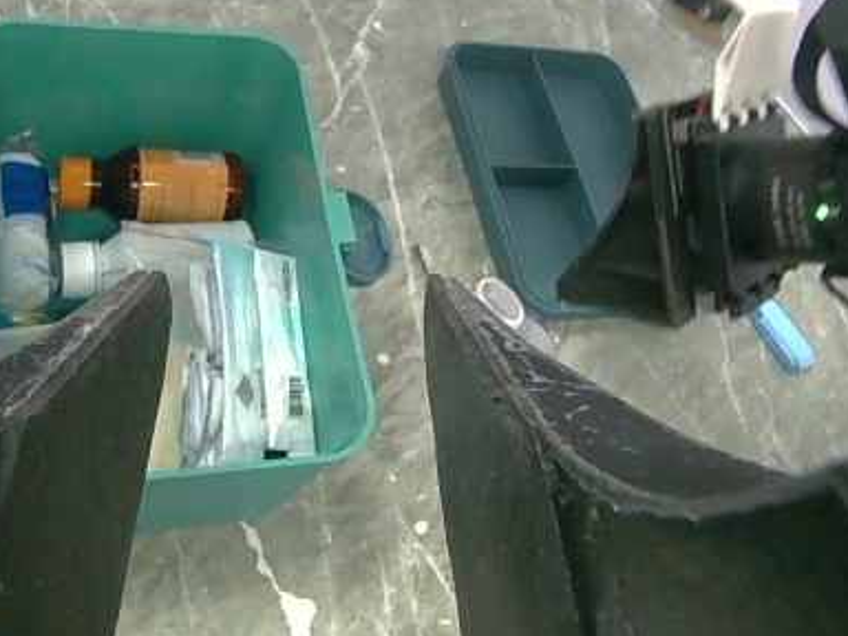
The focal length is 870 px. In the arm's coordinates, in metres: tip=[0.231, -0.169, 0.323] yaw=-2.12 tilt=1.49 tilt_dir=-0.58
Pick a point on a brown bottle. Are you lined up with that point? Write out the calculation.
Brown bottle: at (142, 184)
Going straight down, the gripper lands at: (114, 607)
Offset right in the image ≈ -0.020 m (measured parallel to the ground, though from here the point appears right of the landing spot)
Offset up in the image ≈ 0.200 m
Image right, in the arm's axes = (cos(yaw), sin(yaw)) = (cos(-2.12), sin(-2.12)) = (-0.522, -0.853)
Image up, in the arm's axes = (-sin(yaw), cos(yaw)) = (0.853, -0.522)
Move = offset right × image right + offset up × image up = -0.020 × (-0.522, -0.853) + 0.200 × (0.853, -0.522) = (0.181, -0.087) m
Target = tip + move = (0.231, -0.169) + (0.181, -0.087) = (0.412, -0.256) m
Length of the move = √(0.181² + (-0.087)²) = 0.201 m
Lined up (within 0.02 m)? 0.201 ≥ 0.02, so no
